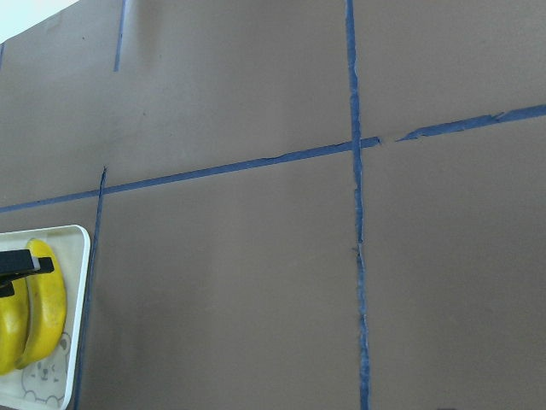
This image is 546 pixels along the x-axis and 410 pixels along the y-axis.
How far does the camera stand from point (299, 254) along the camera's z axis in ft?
1.378

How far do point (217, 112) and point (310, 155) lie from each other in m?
0.156

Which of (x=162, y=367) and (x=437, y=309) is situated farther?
(x=162, y=367)

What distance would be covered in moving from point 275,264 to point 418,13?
1.003ft

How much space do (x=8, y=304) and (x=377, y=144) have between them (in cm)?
55.8

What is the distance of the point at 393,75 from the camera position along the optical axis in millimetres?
411

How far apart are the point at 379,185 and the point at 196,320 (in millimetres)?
261

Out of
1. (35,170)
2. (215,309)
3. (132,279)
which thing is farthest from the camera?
(35,170)

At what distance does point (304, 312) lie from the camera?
0.403 meters

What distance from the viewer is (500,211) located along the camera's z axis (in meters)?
0.337

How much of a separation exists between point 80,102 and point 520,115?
25.73 inches

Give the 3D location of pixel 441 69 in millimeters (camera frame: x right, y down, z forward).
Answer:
(165, -132, 388)

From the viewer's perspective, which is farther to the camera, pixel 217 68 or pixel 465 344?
pixel 217 68

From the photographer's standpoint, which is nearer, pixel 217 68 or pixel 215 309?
pixel 215 309

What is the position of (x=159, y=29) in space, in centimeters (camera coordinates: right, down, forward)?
(-17.9, -27.3, 61.7)

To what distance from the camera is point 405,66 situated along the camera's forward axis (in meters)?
0.407

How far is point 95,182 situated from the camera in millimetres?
615

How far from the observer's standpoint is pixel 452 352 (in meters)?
0.332

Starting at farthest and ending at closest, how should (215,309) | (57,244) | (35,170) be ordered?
(35,170), (57,244), (215,309)

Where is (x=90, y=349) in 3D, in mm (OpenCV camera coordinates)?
(-253, 201, 542)

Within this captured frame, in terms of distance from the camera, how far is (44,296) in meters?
0.564

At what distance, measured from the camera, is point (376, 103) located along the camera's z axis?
1.357 ft

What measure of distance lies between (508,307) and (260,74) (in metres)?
0.368
